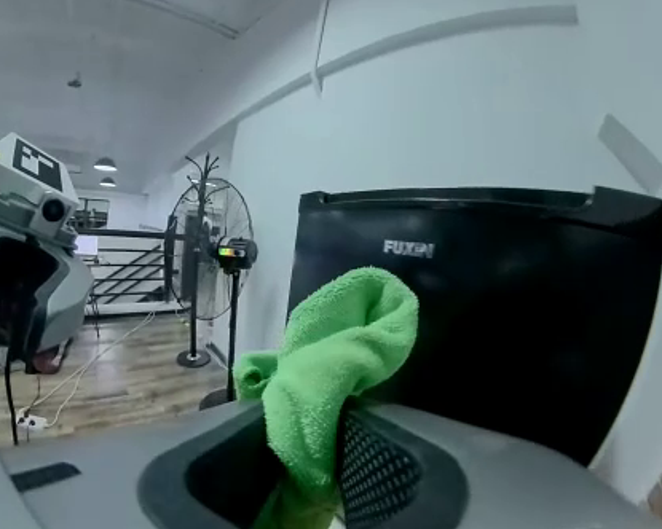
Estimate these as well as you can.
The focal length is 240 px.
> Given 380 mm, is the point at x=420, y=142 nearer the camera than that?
no
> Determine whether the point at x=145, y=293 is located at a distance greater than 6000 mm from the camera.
no
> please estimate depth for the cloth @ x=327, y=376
90 mm
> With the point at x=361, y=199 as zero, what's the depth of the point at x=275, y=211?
1145 mm
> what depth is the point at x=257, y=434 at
72 mm
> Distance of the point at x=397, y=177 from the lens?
916 mm
